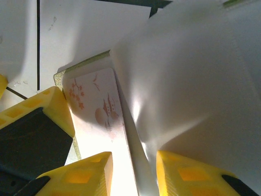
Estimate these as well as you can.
The remaining forward travel before the fingers are even with the holder @ (82, 64) is 50 mm.
The blossom-printed card @ (98, 107) lies to the gripper's left.
For a straight-on approach to the holder @ (82, 64), shift the end effector 38 mm to the left and 42 mm up.
Looking through the wrist camera, the vertical separation between the gripper's forward line and the blossom-printed card @ (98, 107) is 14 mm up.
